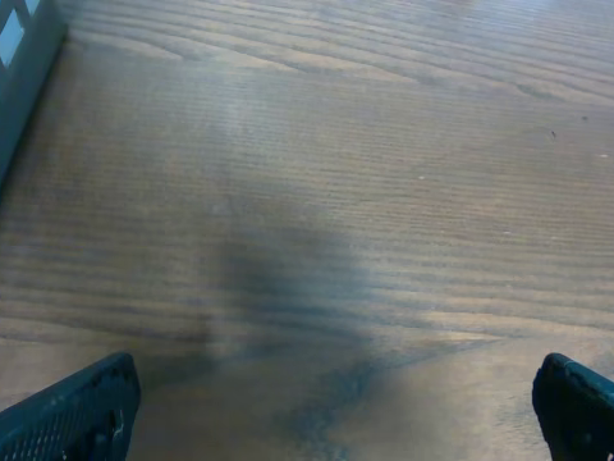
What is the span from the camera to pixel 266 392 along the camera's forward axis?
173 millimetres

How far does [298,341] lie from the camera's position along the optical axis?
186 millimetres

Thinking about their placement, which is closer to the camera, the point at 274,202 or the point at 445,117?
the point at 274,202

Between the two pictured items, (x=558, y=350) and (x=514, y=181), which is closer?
(x=558, y=350)

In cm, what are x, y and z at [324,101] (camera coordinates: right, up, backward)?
(1.1, 8.1, -26.2)

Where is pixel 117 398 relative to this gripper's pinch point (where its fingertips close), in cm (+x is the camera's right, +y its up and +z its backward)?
(-4.6, -0.3, 0.2)

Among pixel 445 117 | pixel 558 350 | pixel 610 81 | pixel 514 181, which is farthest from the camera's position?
pixel 610 81

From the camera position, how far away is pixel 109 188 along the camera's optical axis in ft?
0.688

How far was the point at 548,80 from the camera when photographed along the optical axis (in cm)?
30.8

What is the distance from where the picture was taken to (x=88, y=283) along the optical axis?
186 millimetres

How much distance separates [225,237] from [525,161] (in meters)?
0.195

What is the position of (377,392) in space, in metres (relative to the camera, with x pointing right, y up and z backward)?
(0.031, -0.071, -0.179)

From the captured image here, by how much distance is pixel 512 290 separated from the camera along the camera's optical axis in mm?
213

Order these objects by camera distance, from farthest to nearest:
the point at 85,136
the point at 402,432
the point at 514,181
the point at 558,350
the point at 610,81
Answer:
1. the point at 610,81
2. the point at 514,181
3. the point at 85,136
4. the point at 558,350
5. the point at 402,432

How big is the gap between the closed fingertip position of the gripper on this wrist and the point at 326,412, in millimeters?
88

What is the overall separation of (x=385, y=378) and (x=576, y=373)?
0.114m

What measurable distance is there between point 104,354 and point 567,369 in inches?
6.48

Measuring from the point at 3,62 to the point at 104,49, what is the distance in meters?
0.087

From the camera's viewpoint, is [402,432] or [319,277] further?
[319,277]

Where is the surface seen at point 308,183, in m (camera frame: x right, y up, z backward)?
(0.002, 0.026, -0.229)

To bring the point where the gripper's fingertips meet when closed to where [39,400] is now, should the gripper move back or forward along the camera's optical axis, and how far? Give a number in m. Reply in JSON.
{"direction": "back", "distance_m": 0.020}

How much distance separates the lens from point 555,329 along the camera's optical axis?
205 millimetres

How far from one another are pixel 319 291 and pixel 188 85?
5.84 inches

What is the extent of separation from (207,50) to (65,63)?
8.1cm

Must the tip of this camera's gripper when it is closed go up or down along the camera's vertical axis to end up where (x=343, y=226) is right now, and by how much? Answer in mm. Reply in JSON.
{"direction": "up", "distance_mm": 36}

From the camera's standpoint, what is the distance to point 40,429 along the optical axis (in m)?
0.072

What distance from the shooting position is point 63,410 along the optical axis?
3.04 inches
